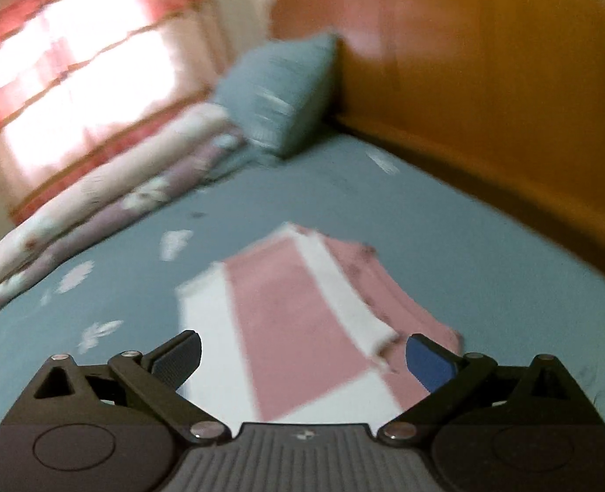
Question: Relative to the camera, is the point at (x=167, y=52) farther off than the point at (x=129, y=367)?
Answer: Yes.

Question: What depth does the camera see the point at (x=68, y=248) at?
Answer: 91.0 centimeters.

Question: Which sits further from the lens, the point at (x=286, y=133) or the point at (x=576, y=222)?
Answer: The point at (x=286, y=133).

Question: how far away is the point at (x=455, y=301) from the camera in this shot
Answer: 31.8 centimeters.

